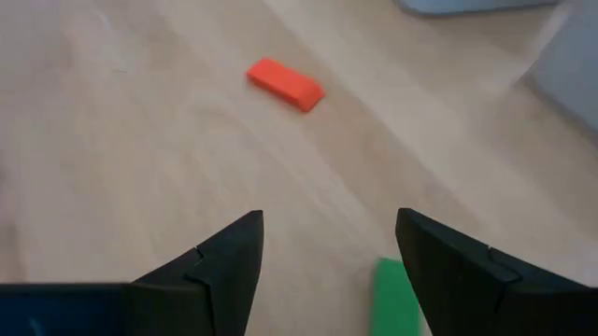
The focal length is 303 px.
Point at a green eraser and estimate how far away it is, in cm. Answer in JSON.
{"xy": [397, 297], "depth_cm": 12.9}
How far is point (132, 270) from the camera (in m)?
0.127
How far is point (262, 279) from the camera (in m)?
0.130
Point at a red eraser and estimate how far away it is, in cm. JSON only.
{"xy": [285, 82], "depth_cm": 18.6}
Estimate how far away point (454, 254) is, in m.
0.071
